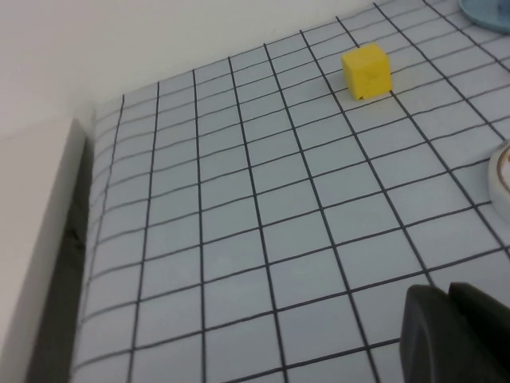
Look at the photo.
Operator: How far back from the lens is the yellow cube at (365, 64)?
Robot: Its depth is about 45.4 cm.
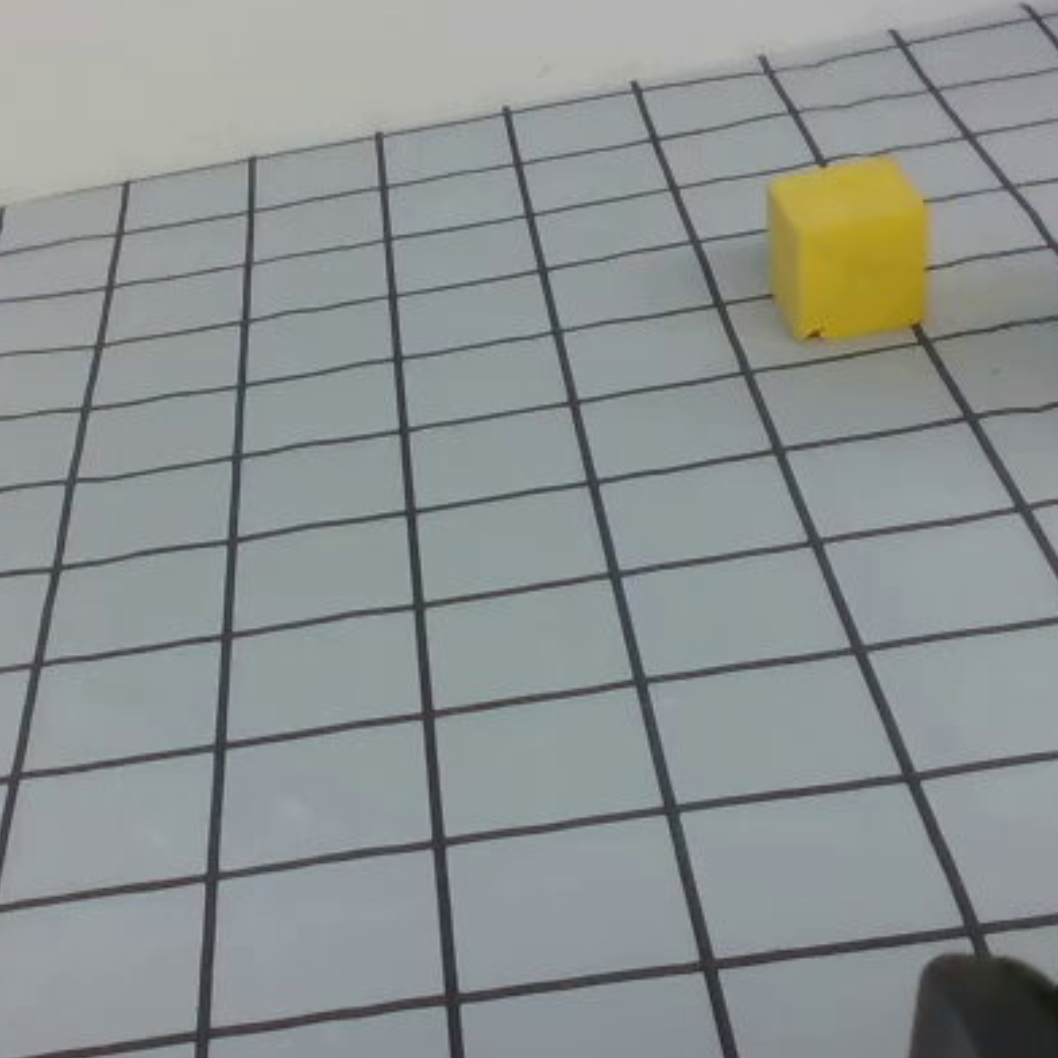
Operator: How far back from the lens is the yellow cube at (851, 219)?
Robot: Its depth is about 45.4 cm.
